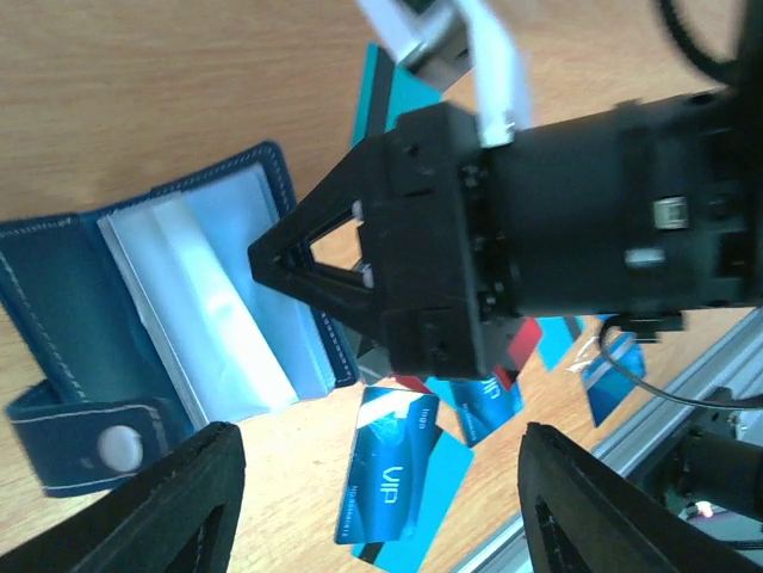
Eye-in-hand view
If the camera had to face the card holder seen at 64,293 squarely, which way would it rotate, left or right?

left

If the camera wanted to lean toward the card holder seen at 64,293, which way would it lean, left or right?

left

